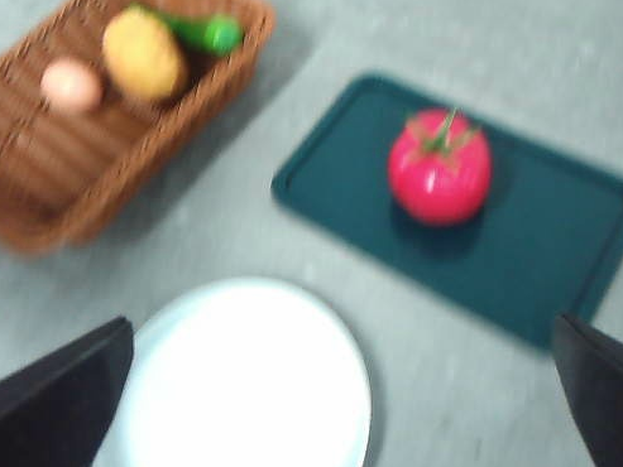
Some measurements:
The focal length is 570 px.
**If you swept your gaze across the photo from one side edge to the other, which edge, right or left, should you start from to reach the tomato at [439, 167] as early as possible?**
right

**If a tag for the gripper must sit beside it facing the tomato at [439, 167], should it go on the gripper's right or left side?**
right

